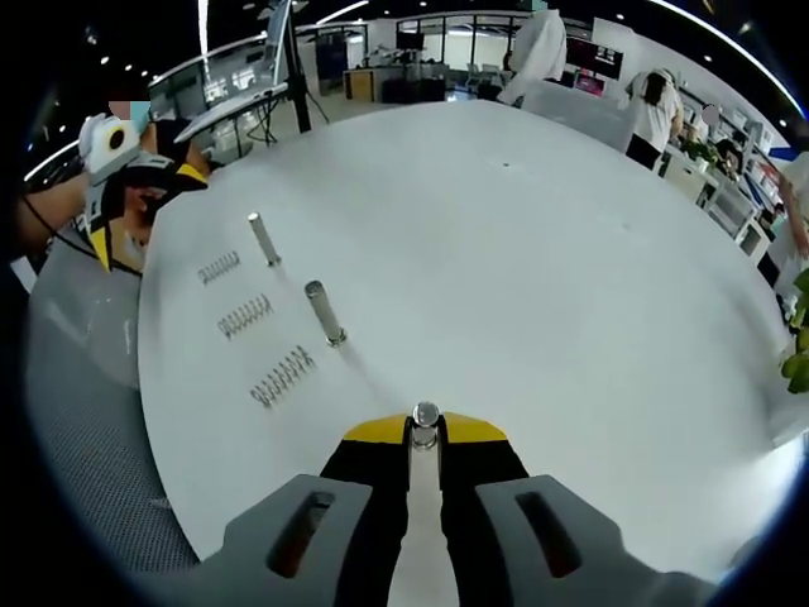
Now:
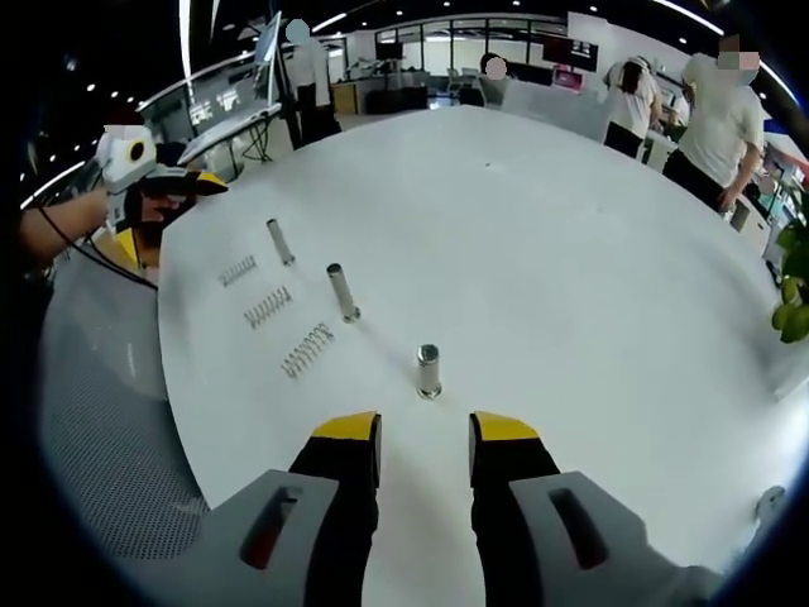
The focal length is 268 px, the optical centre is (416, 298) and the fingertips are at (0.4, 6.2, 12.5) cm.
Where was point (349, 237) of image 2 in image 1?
[343, 238]
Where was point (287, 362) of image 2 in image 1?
[258, 389]
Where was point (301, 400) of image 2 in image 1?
[273, 431]
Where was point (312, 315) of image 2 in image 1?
[292, 332]
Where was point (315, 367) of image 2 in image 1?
[288, 398]
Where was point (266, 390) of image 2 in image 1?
[235, 415]
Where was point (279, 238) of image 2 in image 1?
[264, 237]
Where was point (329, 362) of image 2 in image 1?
[306, 392]
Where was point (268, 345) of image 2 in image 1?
[242, 362]
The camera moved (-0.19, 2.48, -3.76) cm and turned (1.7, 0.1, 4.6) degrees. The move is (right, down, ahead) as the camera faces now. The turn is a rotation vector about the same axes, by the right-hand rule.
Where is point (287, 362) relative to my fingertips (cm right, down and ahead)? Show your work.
Same point in image 1: (258, 389)
Lens distortion: too large to triangulate
Depth ≈ 20.2 cm
Right of the camera ≈ -10.8 cm
Down from the camera ≈ 5.4 cm
Offset = (right, down, depth) - fingertips = (-10.8, 5.4, 20.2) - (0.4, 6.2, 12.5) = (-11.2, -0.8, 7.7) cm
Would the fingertips close on that exact spot? no
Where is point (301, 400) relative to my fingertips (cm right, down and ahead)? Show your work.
Same point in image 1: (273, 431)
Lens distortion: too large to triangulate
Depth ≈ 18.1 cm
Right of the camera ≈ -8.8 cm
Down from the camera ≈ 7.8 cm
Offset = (right, down, depth) - fingertips = (-8.8, 7.8, 18.1) - (0.4, 6.2, 12.5) = (-9.2, 1.6, 5.6) cm
Would the fingertips close on that exact spot? no
